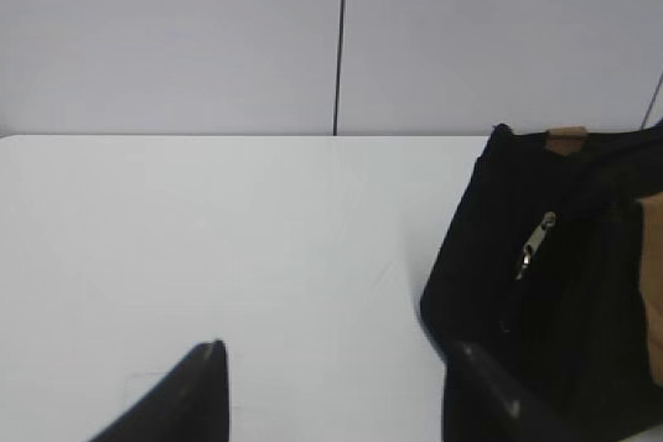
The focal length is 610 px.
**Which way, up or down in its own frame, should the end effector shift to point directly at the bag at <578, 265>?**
Down.

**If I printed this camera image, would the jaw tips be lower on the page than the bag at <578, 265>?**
Yes.

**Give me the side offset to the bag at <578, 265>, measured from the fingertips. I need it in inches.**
Right 5.4 in.

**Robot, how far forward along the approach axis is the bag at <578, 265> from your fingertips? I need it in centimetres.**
Approx. 21.3 cm.

